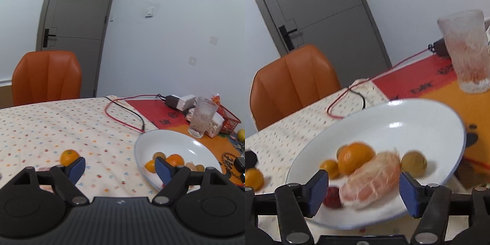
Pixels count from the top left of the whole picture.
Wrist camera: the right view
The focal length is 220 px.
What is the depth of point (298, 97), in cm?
109.8
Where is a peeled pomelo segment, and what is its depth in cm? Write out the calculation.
Pixel: (371, 181)
Opposite edges: (341, 203), (400, 160)
Span in pixels = √((400 − 341)² + (203 − 160)²) = 73 px
Real span ≈ 7.3 cm
Depth = focal length × real span / span in pixels = 220 × 7.3 / 73 = 22.0 cm
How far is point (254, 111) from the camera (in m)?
1.005
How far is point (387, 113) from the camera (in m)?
0.312
